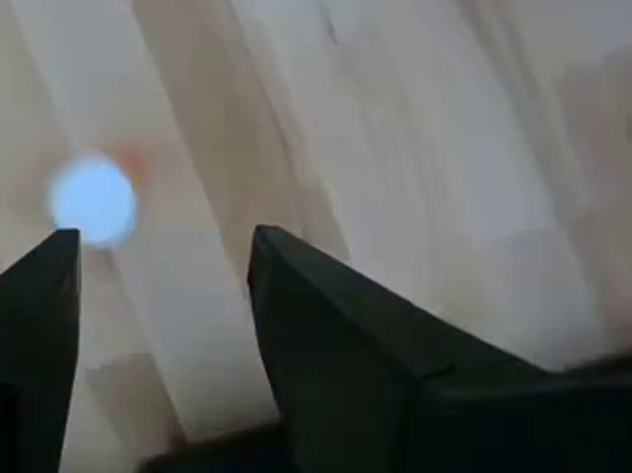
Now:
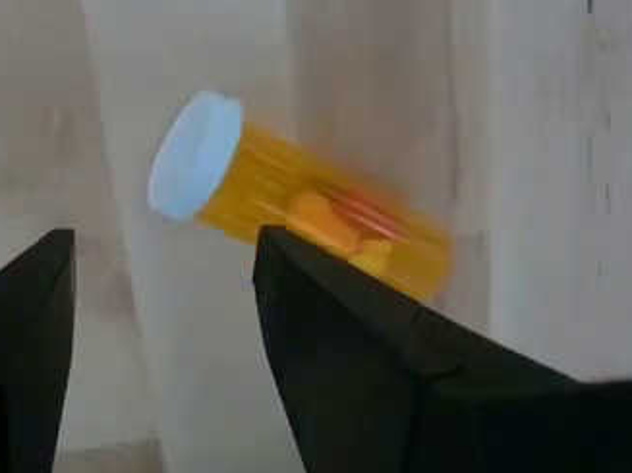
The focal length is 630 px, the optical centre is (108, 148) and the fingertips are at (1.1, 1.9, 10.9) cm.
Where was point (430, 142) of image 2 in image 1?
[263, 138]
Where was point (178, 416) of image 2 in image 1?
[167, 334]
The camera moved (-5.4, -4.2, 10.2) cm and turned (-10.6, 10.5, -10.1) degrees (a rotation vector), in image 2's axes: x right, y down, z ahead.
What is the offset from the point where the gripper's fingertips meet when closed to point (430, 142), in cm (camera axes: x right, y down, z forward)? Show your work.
Match in image 1: (263, 138)
Lens distortion: small
Without the rotation = (263, 138) rotated by (10.6, -10.5, 10.1) degrees = (156, 39)
Parallax in x = 156 - 430 = -274 px
Pixels from centre = 156 - 108 = 48 px
Depth = (focal length * move right - pixels from centre * move ahead) / parallax = (630 * (-5.4) - 48 * 10.2) / (-274) = (-3402 - 489.6) / (-274) = -3891.6 / (-274) = 14.2 cm
Right of the camera = (x - centre x) * depth / focal length = (430 - 108) * 14.2 / 630 = 7.3 cm
Down from the camera = (y - centre y) * depth / focal length = (142 - 148) * 14.2 / 630 = -0.1 cm
Offset = (right, down, depth) - fingertips = (7.3, -0.1, 14.2) - (1.1, 1.9, 10.9) = (6.2, -2.0, 3.3) cm
Between the fingers? no
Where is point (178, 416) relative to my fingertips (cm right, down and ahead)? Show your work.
Match in image 1: (167, 334)
Lens distortion: small
Without the rotation = (167, 334) rotated by (10.6, -10.5, 10.1) degrees = (29, 210)
Parallax in y = 210 - 416 = -206 px
Pixels from centre = 210 - 148 = 62 px
Depth = (focal length * move down - pixels from centre * move ahead) / parallax = (630 * (-4.2) - 62 * 10.2) / (-206) = (-2646 - 632.4) / (-206) = -3278.4 / (-206) = 15.9 cm
Right of the camera = (x - centre x) * depth / focal length = (178 - 108) * 15.9 / 630 = 1.8 cm
Down from the camera = (y - centre y) * depth / focal length = (416 - 148) * 15.9 / 630 = 6.8 cm
Offset = (right, down, depth) - fingertips = (1.8, 6.8, 15.9) - (1.1, 1.9, 10.9) = (0.7, 4.9, 5.0) cm
Between the fingers? no
